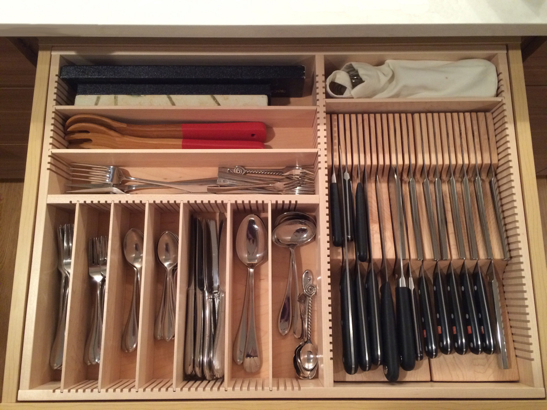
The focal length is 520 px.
The stainless steel spoon located at (x=251, y=259), length end to end? Use a full sentence.
Answer:
The estimated length of the stainless steel spoon located at (x=251, y=259) is 9 inches.
The rolled white napkin, length end to end? Use a full sentence.
Answer:
The estimated length of the rolled white napkin is 10 inches.
The silverware drawer organizer, length end to end? Use a full sentence.
Answer:
The estimated length of the silverware drawer organizer is 27 inches.
The stainless steel fork located at (x=67, y=271), length end to end? Use a full sentence.
Answer:
The estimated length of the stainless steel fork located at (x=67, y=271) is 8 inches.
So how far is the rolled white napkin located at (x=415, y=80) from the silverware drawer organizer located at (x=317, y=256)? Use a full sentence.
Answer:
The distance from the rolled white napkin located at (x=415, y=80) to the silverware drawer organizer located at (x=317, y=256) is 12 inches.
Depth reading at the rolled white napkin? Use a full sentence.
Answer:
Seen from the camera, the rolled white napkin lies at a depth of 29 inches.
Quick one: depth of the stainless steel spoon located at (x=251, y=259)? Use a full sentence.
Answer:
The distance from the camera to the stainless steel spoon located at (x=251, y=259) is 30 inches.
For a two-finger grasp, how wide is the rolled white napkin? Use a full sentence.
Answer:
The width across the rolled white napkin works out to 2 inches.
